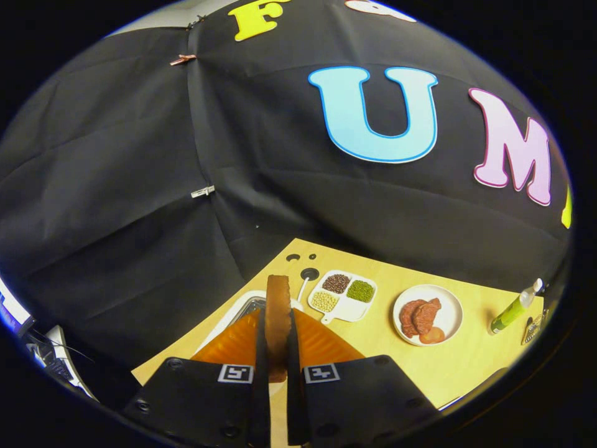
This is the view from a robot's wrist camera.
I'd like to know which is nearer the camera: the metal tray at (249, 306) or the spot at (200, 157).
The metal tray at (249, 306)

From where the camera stands, is the spot at (119, 214) or the spot at (255, 105) closer?
The spot at (119, 214)

What's the spatial distance between the spot at (161, 158) and the metal tray at (249, 306) in inches?
Roughly 22.9 inches

Straight-line distance, the spot at (255, 105) to the spot at (119, 214) in inches?
Roughly 22.5 inches

